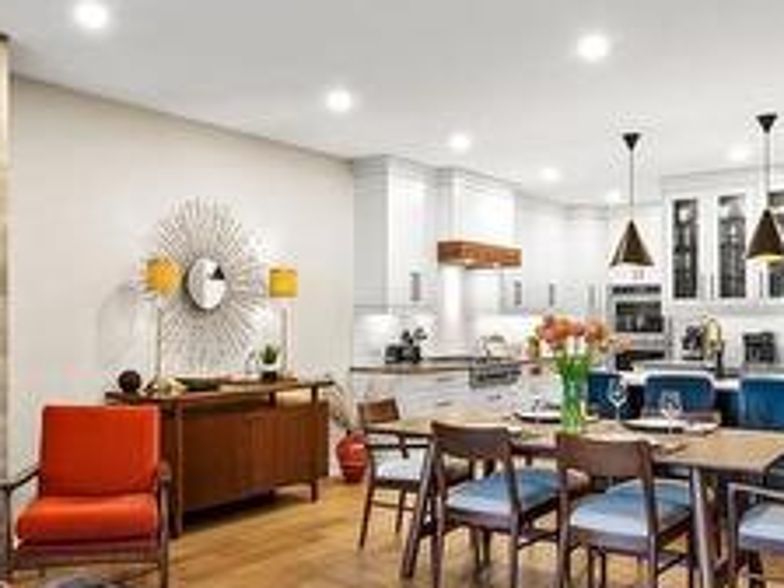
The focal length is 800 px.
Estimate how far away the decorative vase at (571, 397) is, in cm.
391.2
